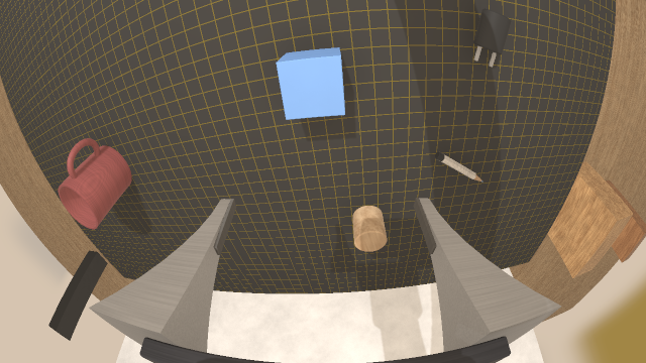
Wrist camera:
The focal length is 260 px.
Input: What depth does the camera see the pencil near (456, 166) at?
Output: 28 cm
Input: Figure out whether the charger near (492, 33) or the mug near (94, 184) is nearer the camera.
Output: the charger
Input: Is the cylinder near (368, 229) nearer the camera than the cube near (312, 84), or is it the reverse?
Output: the cube
